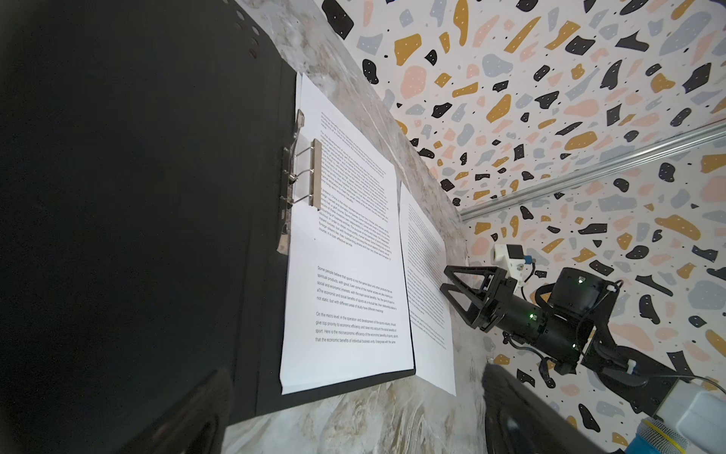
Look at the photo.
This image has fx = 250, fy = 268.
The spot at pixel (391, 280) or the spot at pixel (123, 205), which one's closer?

spot at pixel (123, 205)

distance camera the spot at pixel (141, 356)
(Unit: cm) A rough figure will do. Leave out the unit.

12

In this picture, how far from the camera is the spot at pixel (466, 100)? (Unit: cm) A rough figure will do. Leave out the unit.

54

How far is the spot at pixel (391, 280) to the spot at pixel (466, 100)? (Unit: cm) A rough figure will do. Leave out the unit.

43

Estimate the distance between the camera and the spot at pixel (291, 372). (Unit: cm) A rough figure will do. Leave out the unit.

18

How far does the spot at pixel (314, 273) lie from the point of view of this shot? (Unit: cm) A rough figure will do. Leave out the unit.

23

